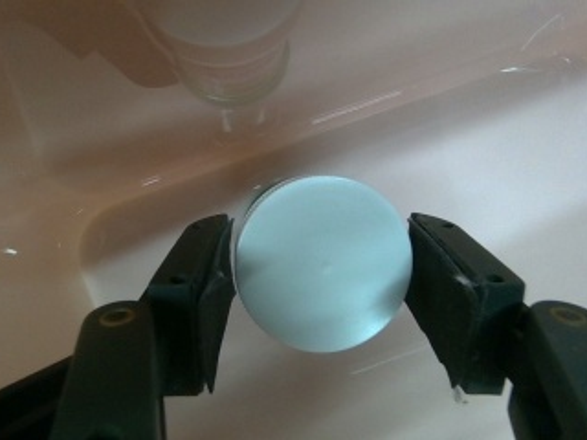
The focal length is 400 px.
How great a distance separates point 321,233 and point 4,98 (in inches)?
4.63

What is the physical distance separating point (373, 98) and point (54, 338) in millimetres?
139

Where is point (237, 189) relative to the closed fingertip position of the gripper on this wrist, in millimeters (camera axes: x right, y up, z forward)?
(-25, 18, 25)

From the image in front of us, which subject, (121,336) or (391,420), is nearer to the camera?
(121,336)

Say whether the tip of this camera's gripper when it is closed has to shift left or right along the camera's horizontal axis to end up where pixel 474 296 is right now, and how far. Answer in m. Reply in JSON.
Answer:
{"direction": "right", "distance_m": 0.027}

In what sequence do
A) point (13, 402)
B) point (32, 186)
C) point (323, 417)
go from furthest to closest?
point (323, 417), point (32, 186), point (13, 402)

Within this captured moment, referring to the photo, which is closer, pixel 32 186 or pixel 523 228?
pixel 32 186

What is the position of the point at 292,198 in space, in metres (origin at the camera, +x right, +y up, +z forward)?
(0.000, 0.004, 0.080)

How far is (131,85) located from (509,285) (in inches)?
4.86

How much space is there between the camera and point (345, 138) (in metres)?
0.142

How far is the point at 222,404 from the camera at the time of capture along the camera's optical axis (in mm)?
144

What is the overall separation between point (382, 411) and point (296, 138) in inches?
4.23

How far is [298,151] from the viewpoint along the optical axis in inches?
5.51

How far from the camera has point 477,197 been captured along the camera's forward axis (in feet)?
0.492

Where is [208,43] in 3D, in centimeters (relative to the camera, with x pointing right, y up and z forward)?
(-2.9, 5.9, 13.2)

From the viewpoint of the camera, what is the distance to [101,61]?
0.423 feet

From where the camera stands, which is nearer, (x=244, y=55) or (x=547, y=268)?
(x=244, y=55)

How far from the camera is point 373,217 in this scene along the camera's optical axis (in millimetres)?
82

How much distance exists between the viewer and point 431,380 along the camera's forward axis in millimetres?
154

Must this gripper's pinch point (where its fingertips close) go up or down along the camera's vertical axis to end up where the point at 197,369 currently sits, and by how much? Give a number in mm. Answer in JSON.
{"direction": "down", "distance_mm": 21}

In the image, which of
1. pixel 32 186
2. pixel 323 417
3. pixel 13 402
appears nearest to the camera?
pixel 13 402

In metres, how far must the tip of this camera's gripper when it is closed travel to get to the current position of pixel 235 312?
0.046

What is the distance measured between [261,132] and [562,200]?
0.117 metres

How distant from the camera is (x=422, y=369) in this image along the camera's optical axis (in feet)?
0.501

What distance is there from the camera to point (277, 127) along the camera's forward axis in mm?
138

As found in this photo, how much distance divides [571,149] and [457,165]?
0.046 metres

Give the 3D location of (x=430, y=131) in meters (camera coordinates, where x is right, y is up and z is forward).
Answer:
(0.049, 0.032, 0.146)
